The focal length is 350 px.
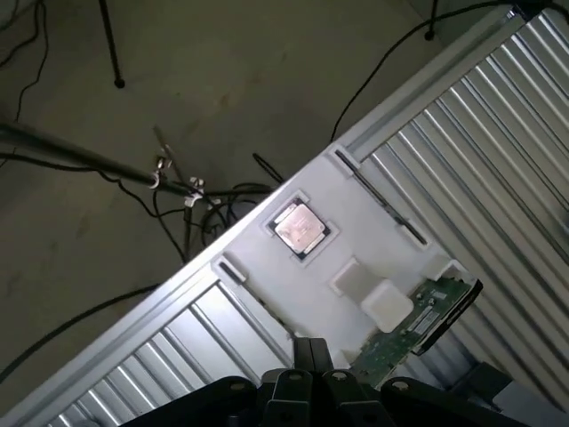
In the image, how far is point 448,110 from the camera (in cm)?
40.1

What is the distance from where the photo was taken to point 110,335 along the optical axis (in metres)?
0.378

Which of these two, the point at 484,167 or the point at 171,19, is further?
the point at 171,19

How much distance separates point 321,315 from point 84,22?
1.429 metres

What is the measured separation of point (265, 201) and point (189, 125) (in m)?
0.976

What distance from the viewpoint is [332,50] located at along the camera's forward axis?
1.284m

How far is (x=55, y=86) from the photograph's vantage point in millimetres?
1246

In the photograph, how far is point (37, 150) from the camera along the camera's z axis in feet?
0.921

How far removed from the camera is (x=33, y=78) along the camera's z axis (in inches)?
49.09

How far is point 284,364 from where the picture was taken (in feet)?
1.262

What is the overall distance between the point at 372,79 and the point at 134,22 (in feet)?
2.939

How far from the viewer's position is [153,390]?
37.7 centimetres

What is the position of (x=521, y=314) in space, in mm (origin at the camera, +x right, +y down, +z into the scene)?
(273, 111, 397)

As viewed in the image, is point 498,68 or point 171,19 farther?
point 171,19

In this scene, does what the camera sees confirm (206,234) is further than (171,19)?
No

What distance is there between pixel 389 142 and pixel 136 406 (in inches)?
15.91

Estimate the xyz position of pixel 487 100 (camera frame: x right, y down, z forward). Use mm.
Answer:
(237, -137, 403)

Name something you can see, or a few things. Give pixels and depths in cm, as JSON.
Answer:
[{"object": "ram", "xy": [419, 322], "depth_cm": 32.5}, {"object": "white tray", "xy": [347, 223], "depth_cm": 38.2}, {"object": "silver processor chip", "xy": [300, 227], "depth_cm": 36.7}]
